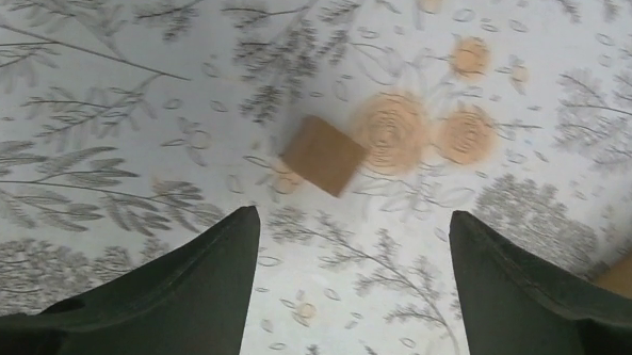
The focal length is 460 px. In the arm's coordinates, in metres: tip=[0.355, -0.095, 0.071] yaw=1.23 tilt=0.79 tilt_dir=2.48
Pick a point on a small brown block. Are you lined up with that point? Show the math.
Small brown block: pixel (325, 156)
Going straight down, the gripper lands at: (318, 186)
Offset right in the image: about 0.002 m
Offset up in the image: about 0.015 m
Image right, in the arm's axes = (cos(yaw), sin(yaw)) = (cos(1.23), sin(1.23)) = (0.334, 0.942)
Image up, in the arm's axes = (-sin(yaw), cos(yaw)) = (-0.942, 0.334)
Move = offset right * image right + offset up * image up = 0.002 * (0.334, 0.942) + 0.015 * (-0.942, 0.334) = (-0.013, 0.007) m
Goal = tip + move = (0.355, -0.095) + (-0.013, 0.007) = (0.342, -0.088) m
Length of the move = sqrt((-0.013)^2 + 0.007^2) = 0.015 m
Lined up (within 0.02 m)? 0.015 < 0.02, so yes
